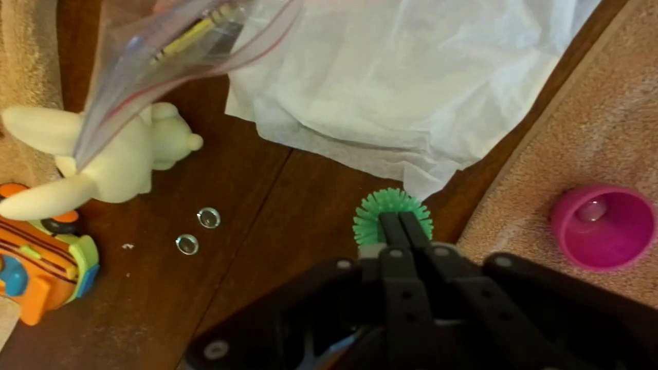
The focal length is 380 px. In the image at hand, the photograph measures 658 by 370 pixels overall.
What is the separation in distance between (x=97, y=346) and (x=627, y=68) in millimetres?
513

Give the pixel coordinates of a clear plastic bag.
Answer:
[169,82]

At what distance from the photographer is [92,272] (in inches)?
13.40

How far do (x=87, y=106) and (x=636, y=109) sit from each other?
0.334 m

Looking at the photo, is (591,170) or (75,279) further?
(75,279)

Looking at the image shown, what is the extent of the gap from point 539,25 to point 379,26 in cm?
9.5

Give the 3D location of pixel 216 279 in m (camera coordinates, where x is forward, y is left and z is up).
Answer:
(0.339, 0.104, -0.082)

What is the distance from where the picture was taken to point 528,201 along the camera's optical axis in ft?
0.905

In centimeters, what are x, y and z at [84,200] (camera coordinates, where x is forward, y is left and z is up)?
(21.9, 14.3, -0.7)

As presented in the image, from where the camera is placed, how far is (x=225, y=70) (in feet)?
0.865

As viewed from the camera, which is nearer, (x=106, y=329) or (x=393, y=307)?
(x=393, y=307)

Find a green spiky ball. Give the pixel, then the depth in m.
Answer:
(366, 221), 0.178 m

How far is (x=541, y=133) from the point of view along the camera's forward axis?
0.847 ft

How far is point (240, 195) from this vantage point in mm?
306

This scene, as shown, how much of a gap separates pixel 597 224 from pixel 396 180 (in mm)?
143

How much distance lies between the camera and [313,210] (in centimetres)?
30.2

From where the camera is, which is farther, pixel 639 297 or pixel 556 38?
pixel 639 297

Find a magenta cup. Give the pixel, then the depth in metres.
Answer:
(568, 241), 0.267 metres

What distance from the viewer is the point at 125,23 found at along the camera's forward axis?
0.266m

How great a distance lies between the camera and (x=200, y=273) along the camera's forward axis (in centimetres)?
33.9
